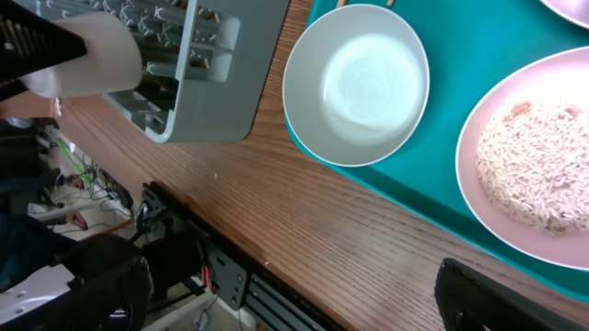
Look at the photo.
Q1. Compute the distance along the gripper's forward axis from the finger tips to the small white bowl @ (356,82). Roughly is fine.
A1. 20 cm

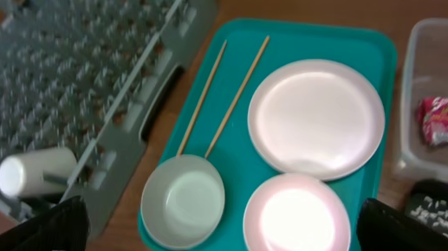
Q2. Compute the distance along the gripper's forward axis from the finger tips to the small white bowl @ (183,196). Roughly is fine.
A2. 25 cm

